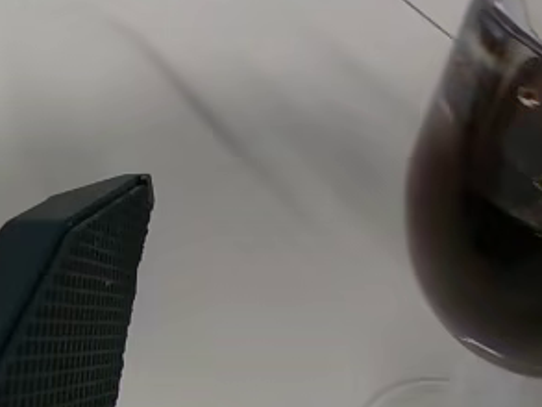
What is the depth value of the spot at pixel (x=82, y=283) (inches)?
3.2 inches.
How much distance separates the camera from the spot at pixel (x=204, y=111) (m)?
0.382 meters.
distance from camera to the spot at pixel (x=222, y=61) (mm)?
414 millimeters.
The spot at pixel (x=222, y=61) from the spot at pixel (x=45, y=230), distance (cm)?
34.5 centimeters.
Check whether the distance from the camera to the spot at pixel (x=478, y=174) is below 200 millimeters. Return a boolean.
True
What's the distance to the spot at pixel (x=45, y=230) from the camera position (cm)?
7.9 centimeters.
